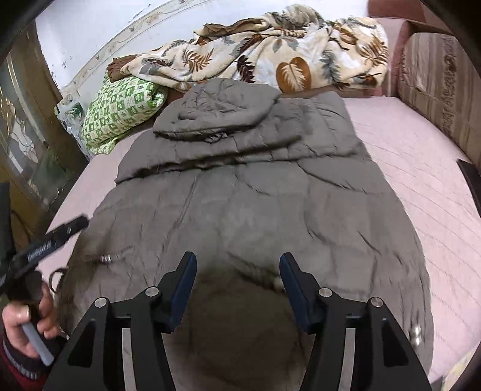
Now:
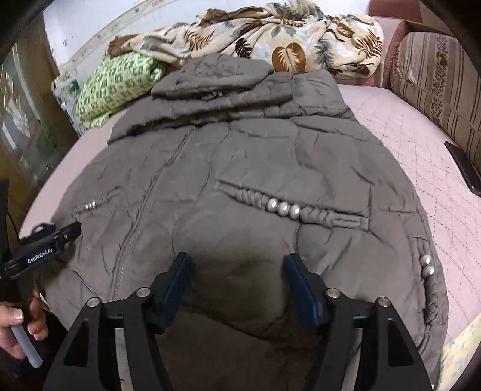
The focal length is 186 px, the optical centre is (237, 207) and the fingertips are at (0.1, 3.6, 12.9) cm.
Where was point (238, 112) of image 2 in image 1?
[244, 156]
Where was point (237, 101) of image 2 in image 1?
[242, 145]
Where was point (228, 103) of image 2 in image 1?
[233, 147]
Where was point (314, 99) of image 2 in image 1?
[324, 136]
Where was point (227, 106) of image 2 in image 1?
[232, 151]
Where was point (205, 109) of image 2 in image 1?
[210, 154]
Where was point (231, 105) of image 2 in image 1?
[237, 150]
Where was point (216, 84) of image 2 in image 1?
[219, 126]
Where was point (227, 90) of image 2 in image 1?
[231, 130]
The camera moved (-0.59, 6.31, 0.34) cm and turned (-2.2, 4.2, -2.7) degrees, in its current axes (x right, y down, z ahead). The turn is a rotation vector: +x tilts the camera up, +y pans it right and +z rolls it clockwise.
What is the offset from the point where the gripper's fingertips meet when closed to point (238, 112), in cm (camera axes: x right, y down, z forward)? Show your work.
In image 1: (244, 156)
Lens distortion: too large to triangulate
Depth by eye ≈ 26.4 cm
Right of the camera ≈ 0.1 cm
Down from the camera ≈ -14.9 cm
Offset = (right, down, depth) − fingertips = (0.1, -14.9, 26.4) − (0.1, 3.6, 12.9) = (0.0, -18.5, 13.5) cm
Between the fingers? no
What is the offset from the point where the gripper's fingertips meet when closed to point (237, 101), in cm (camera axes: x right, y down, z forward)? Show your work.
In image 1: (242, 145)
Lens distortion: too large to triangulate
Depth by eye ≈ 25.0 cm
Right of the camera ≈ -0.1 cm
Down from the camera ≈ -16.2 cm
Offset = (right, down, depth) − fingertips = (-0.1, -16.2, 25.0) − (0.1, 3.6, 12.9) = (-0.2, -19.8, 12.1) cm
Between the fingers? no
